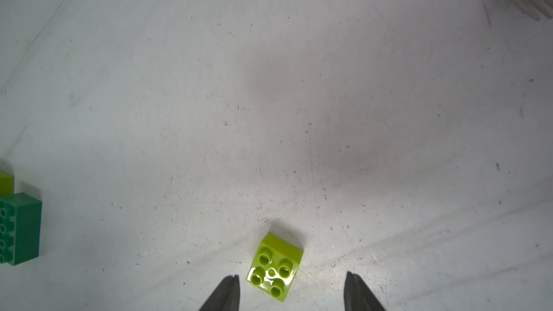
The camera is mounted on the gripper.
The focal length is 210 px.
How close are the fingertips to the small lime-green brick near (276, 262), distance-wise in centimeters? Leave out the unit.
5.4

